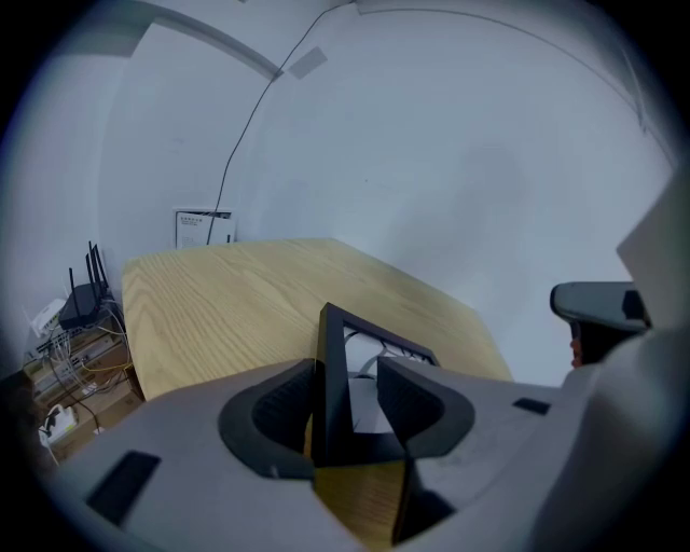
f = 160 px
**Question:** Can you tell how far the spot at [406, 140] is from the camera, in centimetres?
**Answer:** Approximately 44 cm

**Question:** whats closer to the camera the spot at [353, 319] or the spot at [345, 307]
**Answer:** The spot at [353, 319]

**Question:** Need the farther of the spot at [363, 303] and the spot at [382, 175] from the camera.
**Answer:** The spot at [382, 175]

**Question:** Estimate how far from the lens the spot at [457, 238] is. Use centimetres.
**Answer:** Approximately 45 cm

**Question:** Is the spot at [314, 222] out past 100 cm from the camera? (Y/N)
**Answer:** N

